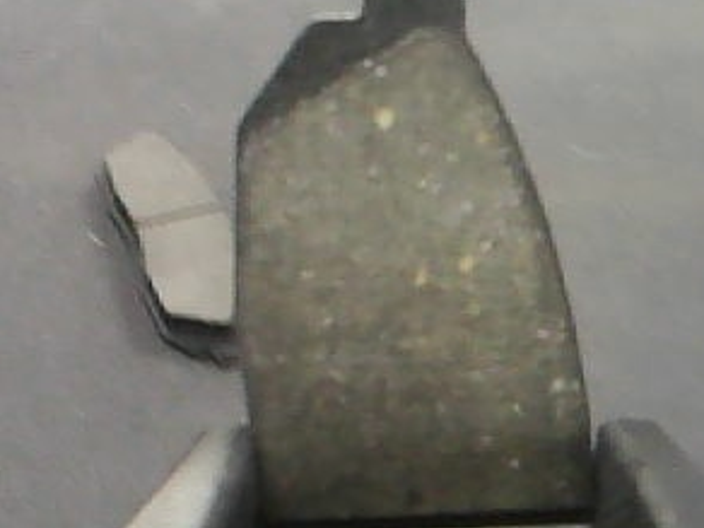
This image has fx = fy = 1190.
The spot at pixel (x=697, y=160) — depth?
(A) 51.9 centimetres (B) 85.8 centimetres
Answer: (A) 51.9 centimetres
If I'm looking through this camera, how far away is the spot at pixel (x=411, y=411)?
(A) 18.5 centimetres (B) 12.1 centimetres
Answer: (B) 12.1 centimetres
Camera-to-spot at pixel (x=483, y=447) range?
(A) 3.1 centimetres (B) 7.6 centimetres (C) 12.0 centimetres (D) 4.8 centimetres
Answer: (C) 12.0 centimetres
